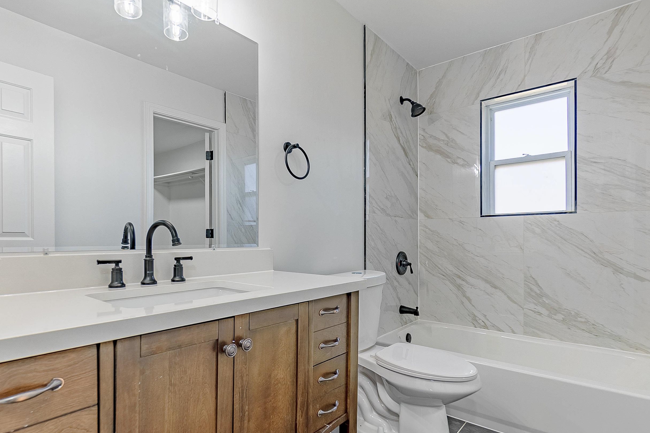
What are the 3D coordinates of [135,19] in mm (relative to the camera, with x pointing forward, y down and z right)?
(1328, -704, -682)

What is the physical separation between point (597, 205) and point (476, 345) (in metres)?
1.25

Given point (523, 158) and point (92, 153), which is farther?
point (523, 158)

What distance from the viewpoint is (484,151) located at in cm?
298

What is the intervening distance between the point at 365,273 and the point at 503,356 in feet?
4.42

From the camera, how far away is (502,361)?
2707 millimetres

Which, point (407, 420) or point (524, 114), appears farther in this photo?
point (524, 114)

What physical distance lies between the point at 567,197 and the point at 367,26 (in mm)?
1809

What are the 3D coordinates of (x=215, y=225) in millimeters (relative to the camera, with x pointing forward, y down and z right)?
(1541, 39, -460)

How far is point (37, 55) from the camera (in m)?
1.07

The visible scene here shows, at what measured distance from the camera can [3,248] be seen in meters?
0.97

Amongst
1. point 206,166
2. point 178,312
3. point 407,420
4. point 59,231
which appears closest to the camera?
point 178,312

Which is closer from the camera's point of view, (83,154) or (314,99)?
(83,154)

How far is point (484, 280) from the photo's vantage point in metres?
2.88

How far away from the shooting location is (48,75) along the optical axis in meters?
1.08

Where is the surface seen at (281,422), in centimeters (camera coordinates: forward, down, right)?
(105, 60, -13)

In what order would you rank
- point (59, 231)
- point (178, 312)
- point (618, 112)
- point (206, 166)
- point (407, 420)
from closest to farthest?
point (178, 312) → point (59, 231) → point (206, 166) → point (407, 420) → point (618, 112)

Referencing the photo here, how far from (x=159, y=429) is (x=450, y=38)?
2.96 m

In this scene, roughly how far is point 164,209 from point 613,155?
107 inches

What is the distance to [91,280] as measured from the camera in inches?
43.3

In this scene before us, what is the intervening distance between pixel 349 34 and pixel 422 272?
192 cm

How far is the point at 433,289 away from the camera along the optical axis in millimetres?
3109

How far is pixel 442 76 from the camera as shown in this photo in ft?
10.4
